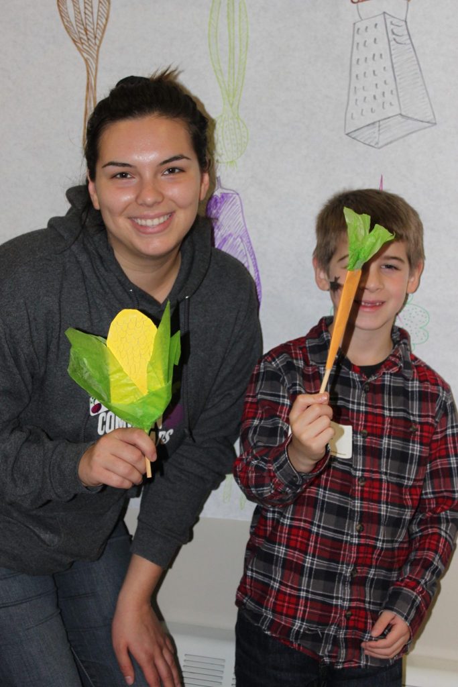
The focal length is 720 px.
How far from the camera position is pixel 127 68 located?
1598mm

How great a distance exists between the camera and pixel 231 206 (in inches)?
62.4

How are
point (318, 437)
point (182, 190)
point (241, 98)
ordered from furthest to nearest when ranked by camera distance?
point (241, 98) > point (182, 190) > point (318, 437)

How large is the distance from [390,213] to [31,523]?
91 centimetres

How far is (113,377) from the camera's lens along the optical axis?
3.59ft

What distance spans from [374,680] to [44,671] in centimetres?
61

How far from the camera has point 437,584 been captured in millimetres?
1446

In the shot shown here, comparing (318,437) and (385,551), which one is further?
(385,551)

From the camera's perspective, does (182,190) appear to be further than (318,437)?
Yes

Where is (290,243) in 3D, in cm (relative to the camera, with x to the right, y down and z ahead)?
(13, -22, 156)

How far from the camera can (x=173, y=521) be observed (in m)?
1.50

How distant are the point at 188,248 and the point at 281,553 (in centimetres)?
62

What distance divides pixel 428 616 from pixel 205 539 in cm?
53

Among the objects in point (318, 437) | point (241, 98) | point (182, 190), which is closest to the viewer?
point (318, 437)

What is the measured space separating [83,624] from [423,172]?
116 cm

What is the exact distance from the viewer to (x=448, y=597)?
5.20 feet

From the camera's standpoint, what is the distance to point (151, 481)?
154cm

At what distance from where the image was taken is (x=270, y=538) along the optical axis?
4.54 ft

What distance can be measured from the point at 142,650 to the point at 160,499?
297 millimetres

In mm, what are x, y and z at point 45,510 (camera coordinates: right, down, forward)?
(-350, 319, 1372)

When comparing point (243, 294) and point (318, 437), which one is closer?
point (318, 437)

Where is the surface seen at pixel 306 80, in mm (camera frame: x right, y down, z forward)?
(161, -542, 1486)

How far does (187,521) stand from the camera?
1.52 meters
